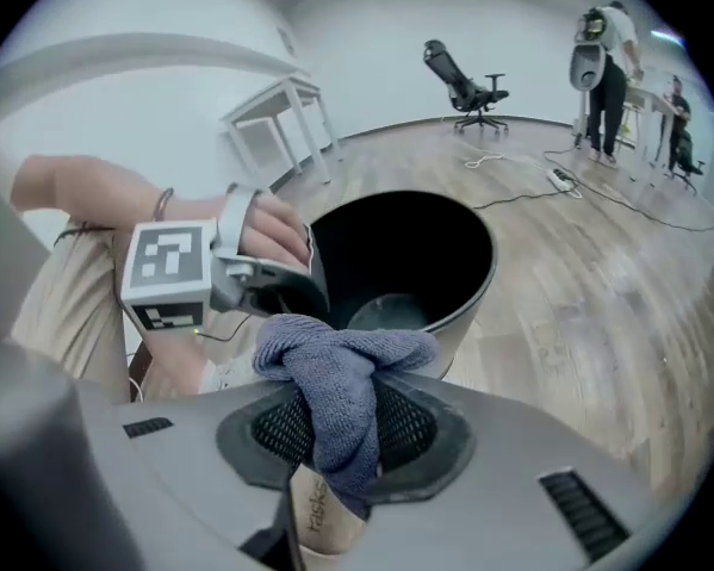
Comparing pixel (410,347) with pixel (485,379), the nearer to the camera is pixel (410,347).
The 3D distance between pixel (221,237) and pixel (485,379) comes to 41.2 cm.
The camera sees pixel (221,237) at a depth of 11.6 cm.
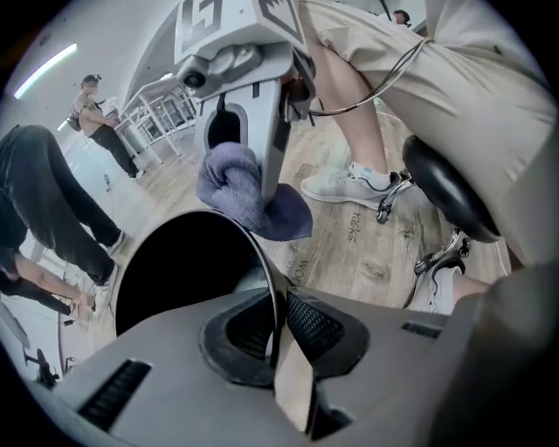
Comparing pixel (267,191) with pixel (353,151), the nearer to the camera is pixel (267,191).
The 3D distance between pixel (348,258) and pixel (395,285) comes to 14.2 cm.
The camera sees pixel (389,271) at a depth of 27.0 cm.
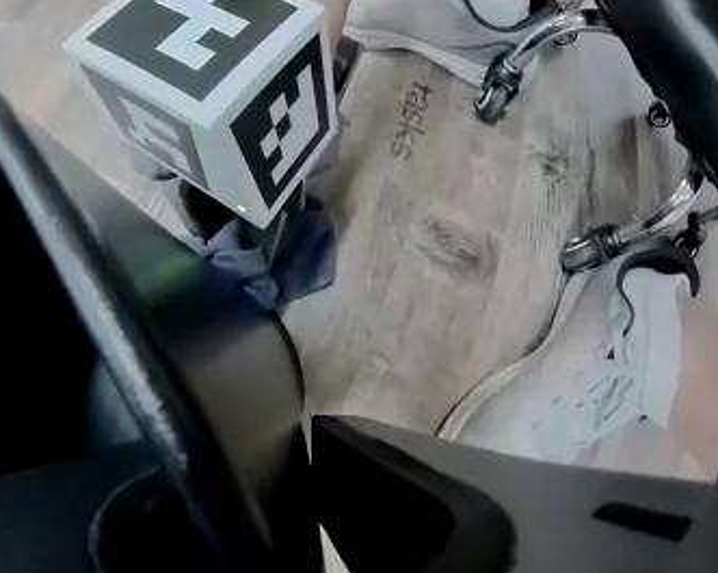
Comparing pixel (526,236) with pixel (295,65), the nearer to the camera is pixel (295,65).
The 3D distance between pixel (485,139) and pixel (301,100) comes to 29.1 cm.
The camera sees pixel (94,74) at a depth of 6.5 cm.
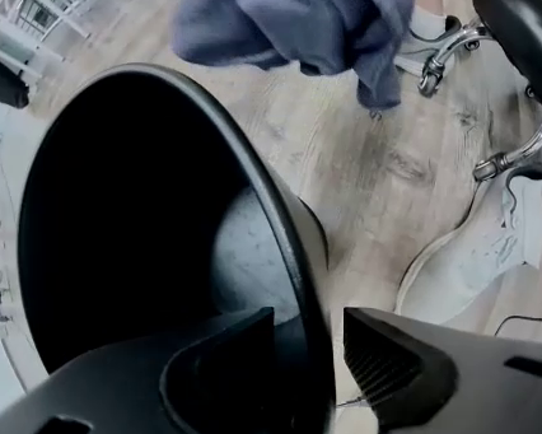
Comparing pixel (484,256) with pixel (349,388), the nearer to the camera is pixel (484,256).
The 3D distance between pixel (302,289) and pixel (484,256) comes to 24.6 cm.
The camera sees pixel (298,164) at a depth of 29.3 cm.
